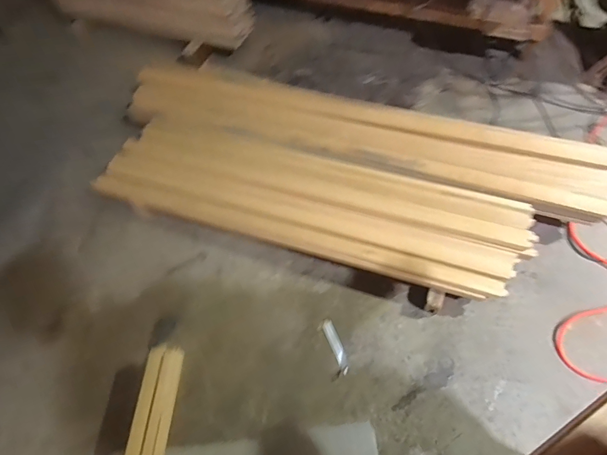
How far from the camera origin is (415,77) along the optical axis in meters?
1.774

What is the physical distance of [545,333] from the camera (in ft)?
3.912

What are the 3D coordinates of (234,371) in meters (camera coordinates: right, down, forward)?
(-0.246, 0.522, 1.299)

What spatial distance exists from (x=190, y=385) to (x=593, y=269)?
1565 millimetres

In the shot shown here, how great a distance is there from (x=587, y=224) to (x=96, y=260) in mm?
2003

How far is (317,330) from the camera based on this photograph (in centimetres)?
131.8

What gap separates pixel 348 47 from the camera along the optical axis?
190.0 cm

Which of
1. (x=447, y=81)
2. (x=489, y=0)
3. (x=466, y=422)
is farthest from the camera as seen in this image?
(x=447, y=81)

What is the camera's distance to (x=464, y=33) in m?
1.698

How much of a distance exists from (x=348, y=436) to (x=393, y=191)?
88.9 centimetres

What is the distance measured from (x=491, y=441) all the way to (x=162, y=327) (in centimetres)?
119.9

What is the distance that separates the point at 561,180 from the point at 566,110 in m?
0.558

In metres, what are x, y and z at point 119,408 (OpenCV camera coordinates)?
(-0.669, 0.661, 1.341)

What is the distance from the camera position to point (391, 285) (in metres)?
1.360

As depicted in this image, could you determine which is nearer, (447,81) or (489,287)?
(489,287)

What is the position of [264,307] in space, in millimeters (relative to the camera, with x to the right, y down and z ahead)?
(-149, 309, 1371)

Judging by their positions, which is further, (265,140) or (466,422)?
(265,140)

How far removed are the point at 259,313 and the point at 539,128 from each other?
60.85 inches

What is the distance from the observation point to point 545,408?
43.38 inches

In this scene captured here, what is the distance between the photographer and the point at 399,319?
126.9cm

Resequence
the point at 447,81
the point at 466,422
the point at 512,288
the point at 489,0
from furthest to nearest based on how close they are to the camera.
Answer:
the point at 447,81, the point at 489,0, the point at 512,288, the point at 466,422

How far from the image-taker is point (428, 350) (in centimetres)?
122.5

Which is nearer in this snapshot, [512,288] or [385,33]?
[512,288]
